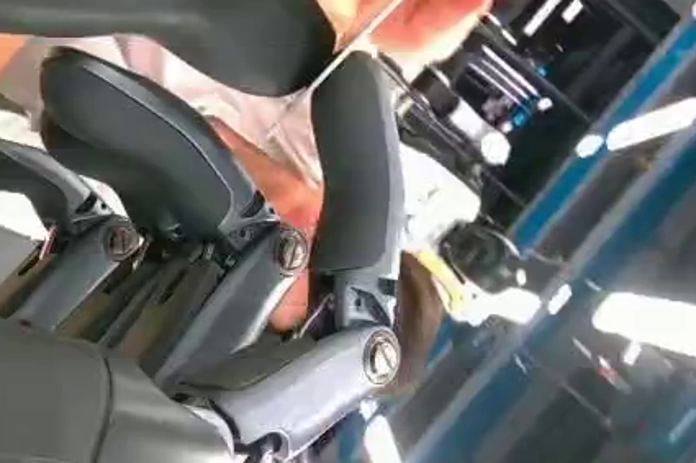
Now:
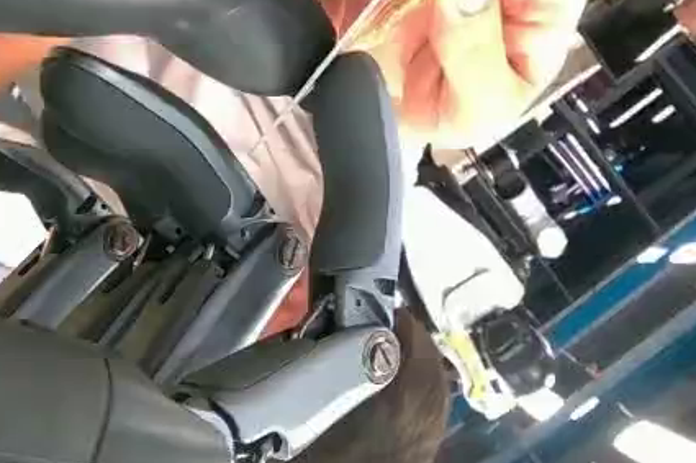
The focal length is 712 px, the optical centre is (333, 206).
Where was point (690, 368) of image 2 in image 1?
[646, 238]
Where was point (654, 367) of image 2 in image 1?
[614, 245]
